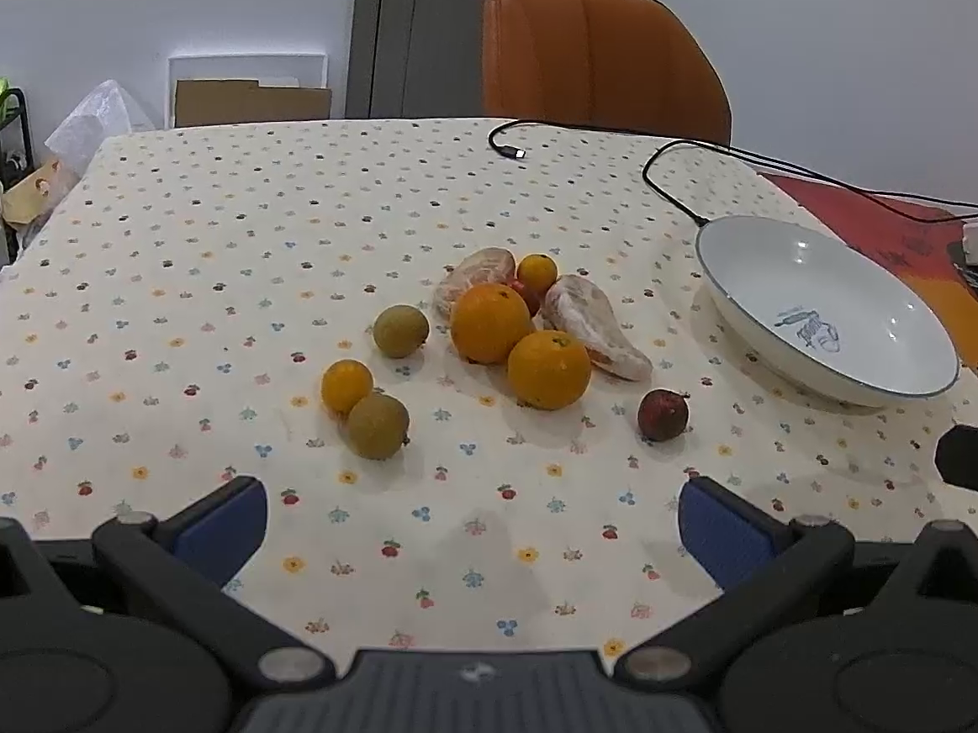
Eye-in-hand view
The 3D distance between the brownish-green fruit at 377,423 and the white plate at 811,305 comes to 33.9 centimetres.
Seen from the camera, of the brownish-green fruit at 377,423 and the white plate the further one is the white plate.
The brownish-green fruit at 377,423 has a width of 2.5 centimetres.
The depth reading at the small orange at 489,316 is 30.6 centimetres.
